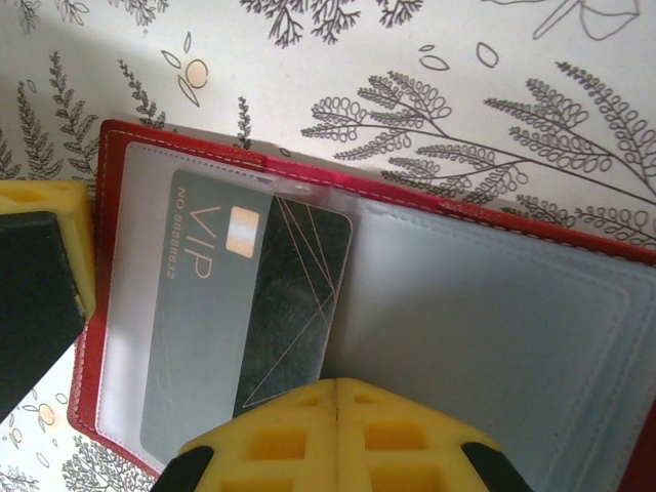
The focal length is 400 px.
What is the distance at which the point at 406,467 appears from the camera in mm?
58

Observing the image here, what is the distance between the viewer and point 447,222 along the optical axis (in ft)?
0.279

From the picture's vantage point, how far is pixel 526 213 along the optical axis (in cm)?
8.1

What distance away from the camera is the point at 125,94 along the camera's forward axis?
116 millimetres

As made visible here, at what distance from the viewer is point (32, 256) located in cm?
8.9

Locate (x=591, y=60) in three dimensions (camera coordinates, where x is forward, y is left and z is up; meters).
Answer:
(0.073, -0.048, 0.034)

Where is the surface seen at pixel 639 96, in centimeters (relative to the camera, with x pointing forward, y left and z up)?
(7.1, -5.5, 2.7)

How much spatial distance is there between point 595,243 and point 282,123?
7.3 centimetres

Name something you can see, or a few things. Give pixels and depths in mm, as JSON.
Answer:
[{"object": "black credit card", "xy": [292, 297], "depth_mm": 98}, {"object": "card holder", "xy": [482, 220], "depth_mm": 83}]

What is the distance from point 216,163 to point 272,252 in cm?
2.9

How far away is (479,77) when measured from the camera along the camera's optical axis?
0.263 feet

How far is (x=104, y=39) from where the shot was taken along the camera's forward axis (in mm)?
116

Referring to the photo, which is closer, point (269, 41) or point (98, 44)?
point (269, 41)

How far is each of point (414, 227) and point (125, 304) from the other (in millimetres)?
92

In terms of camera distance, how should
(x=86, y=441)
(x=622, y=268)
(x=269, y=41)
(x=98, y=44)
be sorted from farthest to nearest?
(x=86, y=441)
(x=98, y=44)
(x=269, y=41)
(x=622, y=268)

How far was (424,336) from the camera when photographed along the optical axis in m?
0.089

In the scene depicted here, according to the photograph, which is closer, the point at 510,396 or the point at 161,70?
the point at 510,396
